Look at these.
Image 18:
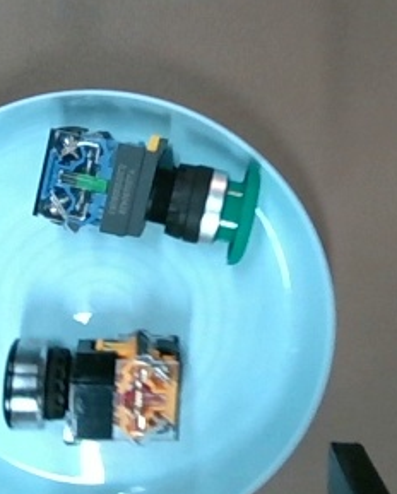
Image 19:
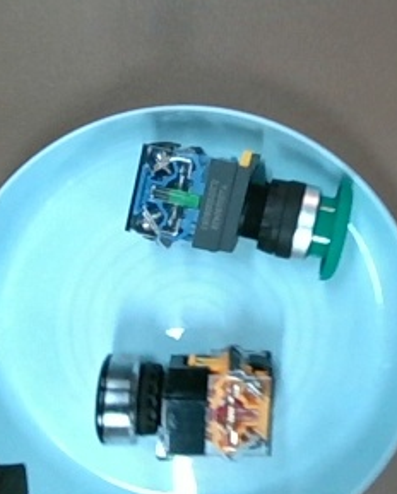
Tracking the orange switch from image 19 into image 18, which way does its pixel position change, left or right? Left.
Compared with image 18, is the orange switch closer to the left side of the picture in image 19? No.
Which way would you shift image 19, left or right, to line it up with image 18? Left.
